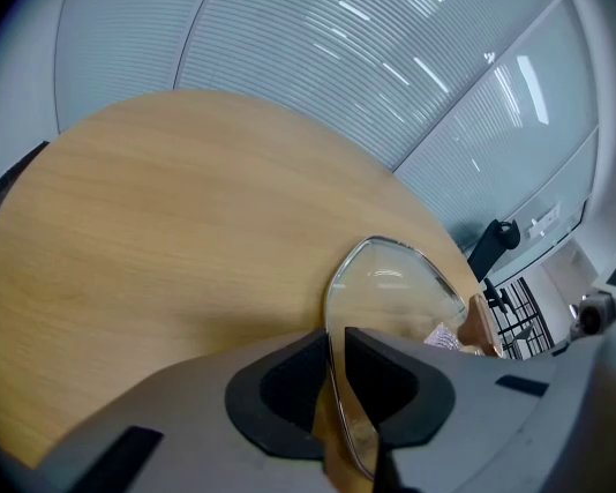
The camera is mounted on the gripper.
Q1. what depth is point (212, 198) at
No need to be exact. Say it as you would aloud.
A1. fourteen centimetres

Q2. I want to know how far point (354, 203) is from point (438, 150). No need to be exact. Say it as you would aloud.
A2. seventy-two centimetres

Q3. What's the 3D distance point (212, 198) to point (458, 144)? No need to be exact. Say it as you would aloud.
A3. ninety-eight centimetres

